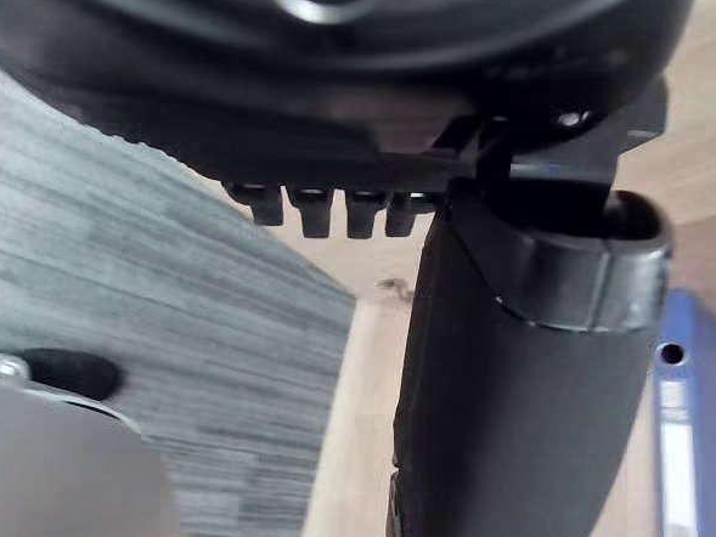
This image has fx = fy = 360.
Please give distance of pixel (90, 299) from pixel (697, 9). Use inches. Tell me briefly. About 26.2 inches, straight-line.
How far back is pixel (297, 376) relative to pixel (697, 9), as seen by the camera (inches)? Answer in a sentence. The gap is 17.1 inches.
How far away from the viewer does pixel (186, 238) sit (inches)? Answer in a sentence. Pixel (186, 238) sits about 23.4 inches away.
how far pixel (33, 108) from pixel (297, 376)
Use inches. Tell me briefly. Somewhere around 21.5 inches.
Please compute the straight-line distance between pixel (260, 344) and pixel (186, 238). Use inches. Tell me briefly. Around 8.2 inches.
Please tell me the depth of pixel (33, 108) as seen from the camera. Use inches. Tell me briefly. About 20.8 inches.
